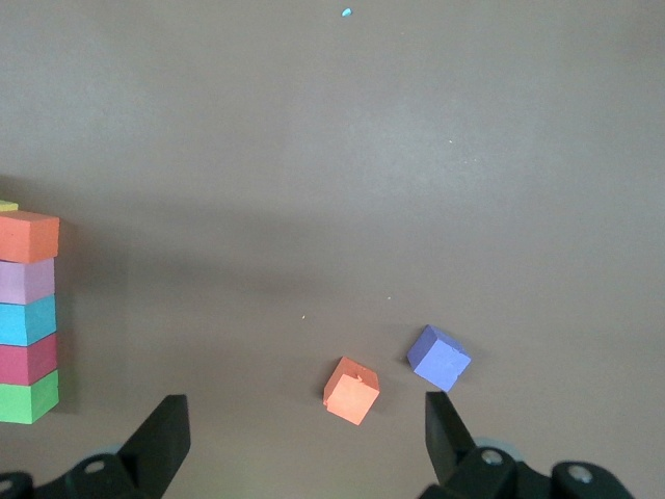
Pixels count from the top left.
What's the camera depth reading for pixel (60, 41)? 54cm
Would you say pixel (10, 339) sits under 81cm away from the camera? yes
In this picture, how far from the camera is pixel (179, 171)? 57cm
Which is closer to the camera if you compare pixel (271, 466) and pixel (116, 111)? pixel (116, 111)
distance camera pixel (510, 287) 59cm
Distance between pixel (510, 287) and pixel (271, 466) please 47cm
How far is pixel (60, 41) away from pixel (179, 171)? 23cm
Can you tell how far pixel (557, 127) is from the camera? 55cm
